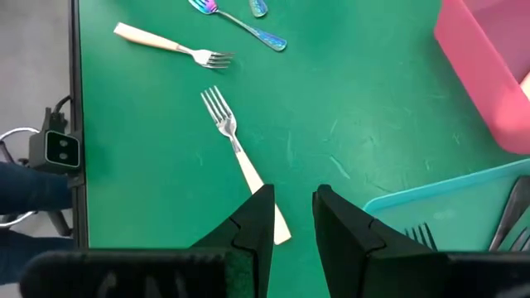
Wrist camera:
[INFO] Image-frame vertical shift to point the fingers at the dark fork at (416, 233): Down
[INFO] Image-frame vertical shift to point the fingers at the tan-handled fork at (210, 59): Up
[INFO] Image-frame vertical shift to point the fingers at the pink bin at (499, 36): Up
[INFO] Image-frame vertical shift to point the fingers at the iridescent blue fork at (275, 45): Up
[INFO] Image-frame vertical shift to point the fingers at the handle at (131, 33): Up
[INFO] depth to the iridescent blue fork at (275, 45): 348 mm
